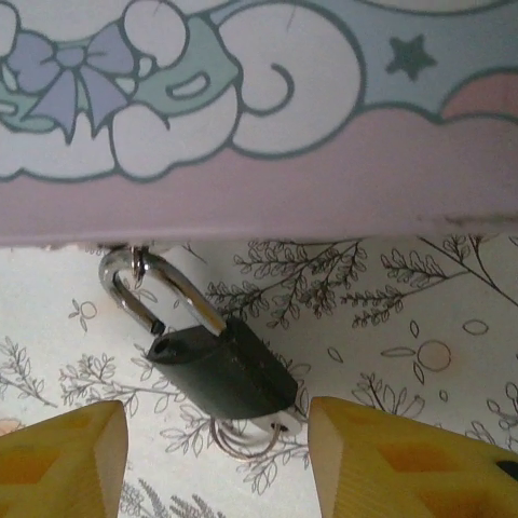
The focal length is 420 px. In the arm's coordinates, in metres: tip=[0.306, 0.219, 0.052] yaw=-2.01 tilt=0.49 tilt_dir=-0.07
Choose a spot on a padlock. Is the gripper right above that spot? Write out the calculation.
Padlock: pixel (226, 369)
Going straight down, the gripper lands at: (228, 397)
Gap right in the picture ~ 0.000 m
Gap up in the picture ~ 0.009 m
Picture right, in the arm's axes = (cos(yaw), sin(yaw)) = (cos(-2.01), sin(-2.01)) = (-0.425, -0.905)
Picture up, in the arm's axes = (-sin(yaw), cos(yaw)) = (0.905, -0.425)
Move = gap right * picture right + gap up * picture up = 0.000 * (-0.425, -0.905) + 0.009 * (0.905, -0.425) = (0.008, -0.004) m
Target = tip + move = (0.306, 0.219) + (0.008, -0.004) = (0.314, 0.215) m
Distance to move = sqrt(0.008**2 + (-0.004)**2) = 0.009 m
Lined up (within 0.02 m)? 0.009 < 0.02, so yes
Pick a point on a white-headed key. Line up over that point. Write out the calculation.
White-headed key: pixel (287, 423)
Going straight down, the gripper lands at: (228, 397)
Gap right in the picture ~ 0.014 m
Gap up in the picture ~ -0.015 m
Picture right, in the arm's axes = (cos(yaw), sin(yaw)) = (cos(-2.01), sin(-2.01)) = (-0.425, -0.905)
Picture up, in the arm's axes = (-sin(yaw), cos(yaw)) = (0.905, -0.425)
Move = gap right * picture right + gap up * picture up = 0.014 * (-0.425, -0.905) + (-0.015) * (0.905, -0.425) = (-0.020, -0.006) m
Target = tip + move = (0.306, 0.219) + (-0.020, -0.006) = (0.286, 0.213) m
Distance to move = sqrt((-0.020)**2 + (-0.006)**2) = 0.021 m
Already lined up (within 0.02 m)? 0.021 >= 0.02, so no
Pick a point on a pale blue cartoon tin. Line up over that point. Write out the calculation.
Pale blue cartoon tin: pixel (209, 119)
Going straight down, the gripper lands at: (228, 397)
Gap right in the picture ~ 0.006 m, ignoring height (the point only appears left of the landing spot because of the viewpoint)
Gap up in the picture ~ 0.055 m
Picture right, in the arm's axes = (cos(yaw), sin(yaw)) = (cos(-2.01), sin(-2.01)) = (-0.425, -0.905)
Picture up, in the arm's axes = (-sin(yaw), cos(yaw)) = (0.905, -0.425)
Move = gap right * picture right + gap up * picture up = 0.006 * (-0.425, -0.905) + 0.055 * (0.905, -0.425) = (0.047, -0.029) m
Target = tip + move = (0.306, 0.219) + (0.047, -0.029) = (0.353, 0.190) m
Distance to move = sqrt(0.047**2 + (-0.029)**2) = 0.055 m
Already lined up (within 0.02 m)? 0.055 >= 0.02, so no
